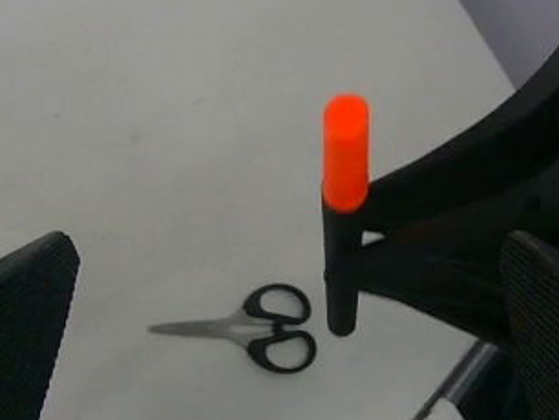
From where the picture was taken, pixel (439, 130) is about 26.1 inches away.
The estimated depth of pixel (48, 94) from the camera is 17.3 inches.
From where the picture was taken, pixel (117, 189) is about 17.5 inches away.
